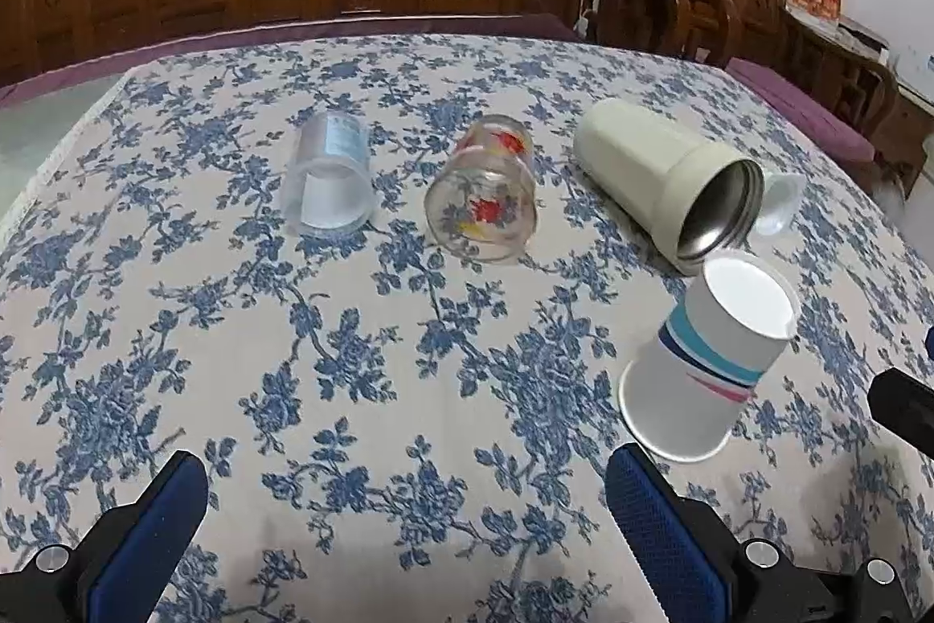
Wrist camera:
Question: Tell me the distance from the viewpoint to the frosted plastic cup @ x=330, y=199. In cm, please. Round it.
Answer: 30cm

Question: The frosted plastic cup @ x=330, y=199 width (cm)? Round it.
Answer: 5cm

